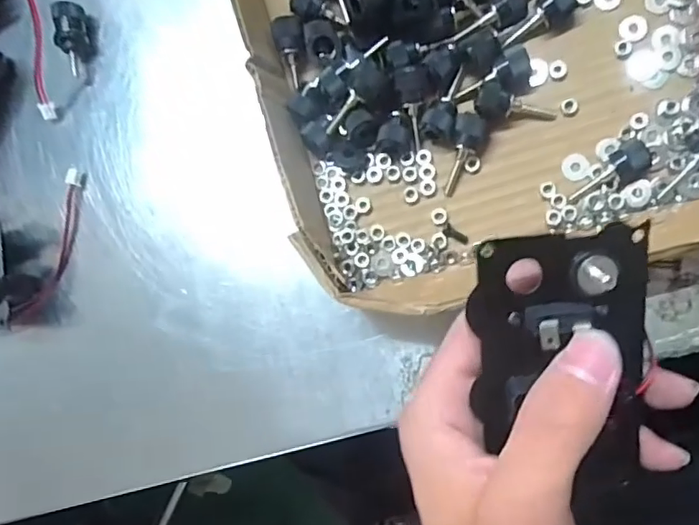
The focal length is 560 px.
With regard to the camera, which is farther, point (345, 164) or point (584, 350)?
point (345, 164)

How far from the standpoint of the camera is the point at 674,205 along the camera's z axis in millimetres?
232

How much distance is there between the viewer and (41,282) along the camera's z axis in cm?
30.2

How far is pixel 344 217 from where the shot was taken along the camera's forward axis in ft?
0.87

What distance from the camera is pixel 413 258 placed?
0.26m

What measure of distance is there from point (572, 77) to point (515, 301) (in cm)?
13.0

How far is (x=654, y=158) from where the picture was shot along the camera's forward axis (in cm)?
23.8

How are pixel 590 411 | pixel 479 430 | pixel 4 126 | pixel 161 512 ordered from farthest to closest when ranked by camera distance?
1. pixel 161 512
2. pixel 4 126
3. pixel 479 430
4. pixel 590 411

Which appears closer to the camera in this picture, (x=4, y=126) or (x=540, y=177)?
(x=540, y=177)

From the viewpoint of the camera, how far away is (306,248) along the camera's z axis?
9.28 inches

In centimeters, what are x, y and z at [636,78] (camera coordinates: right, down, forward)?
(12.6, -8.1, 24.3)

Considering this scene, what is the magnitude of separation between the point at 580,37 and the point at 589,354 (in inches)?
6.34

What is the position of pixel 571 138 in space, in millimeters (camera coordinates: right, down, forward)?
(100, -55, 247)

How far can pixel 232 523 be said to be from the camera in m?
1.13

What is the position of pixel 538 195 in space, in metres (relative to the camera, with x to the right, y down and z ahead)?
(0.085, -0.030, 0.248)

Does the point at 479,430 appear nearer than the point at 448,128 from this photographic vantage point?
Yes

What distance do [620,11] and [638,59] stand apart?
2.3 centimetres

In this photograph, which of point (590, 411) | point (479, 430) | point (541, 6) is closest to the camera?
point (590, 411)

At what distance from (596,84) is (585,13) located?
0.107ft

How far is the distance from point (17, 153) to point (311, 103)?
0.17 metres

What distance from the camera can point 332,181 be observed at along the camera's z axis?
26.8 centimetres

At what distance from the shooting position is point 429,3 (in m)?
0.25

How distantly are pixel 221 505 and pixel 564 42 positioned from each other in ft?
3.61
